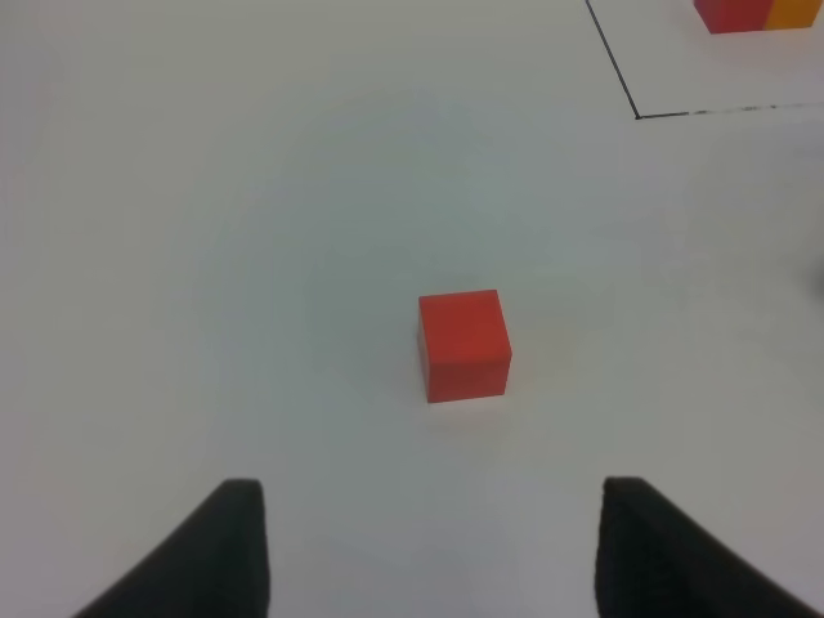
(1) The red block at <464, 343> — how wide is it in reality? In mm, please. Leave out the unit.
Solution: 40
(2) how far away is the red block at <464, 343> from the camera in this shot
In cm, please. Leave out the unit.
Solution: 35.3
